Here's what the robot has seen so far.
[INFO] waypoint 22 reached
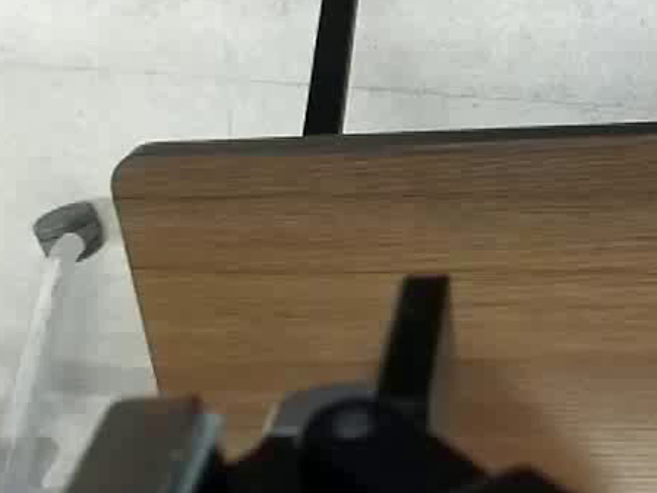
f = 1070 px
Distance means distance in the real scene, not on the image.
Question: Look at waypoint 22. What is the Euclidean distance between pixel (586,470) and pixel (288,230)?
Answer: 186mm.

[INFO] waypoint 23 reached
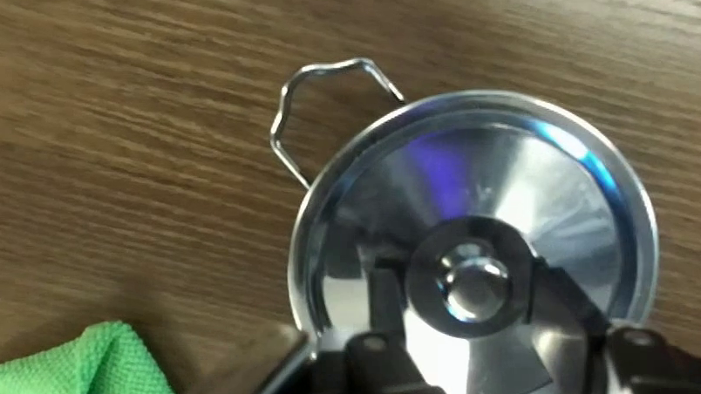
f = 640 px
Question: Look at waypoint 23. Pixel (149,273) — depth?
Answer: 220mm.

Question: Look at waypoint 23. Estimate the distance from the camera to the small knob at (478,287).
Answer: 171mm.

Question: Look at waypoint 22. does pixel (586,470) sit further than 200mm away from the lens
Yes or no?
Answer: Yes.

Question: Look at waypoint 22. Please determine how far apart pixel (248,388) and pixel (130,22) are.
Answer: 838mm.

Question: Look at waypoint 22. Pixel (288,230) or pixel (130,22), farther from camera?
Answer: Pixel (130,22).

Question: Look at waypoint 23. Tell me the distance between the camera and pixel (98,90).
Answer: 207mm.

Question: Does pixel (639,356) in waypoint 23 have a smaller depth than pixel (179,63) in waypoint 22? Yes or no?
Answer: Yes.

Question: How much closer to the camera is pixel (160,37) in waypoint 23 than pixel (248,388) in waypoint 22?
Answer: 342mm.

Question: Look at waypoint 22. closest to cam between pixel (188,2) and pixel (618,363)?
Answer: Pixel (618,363).

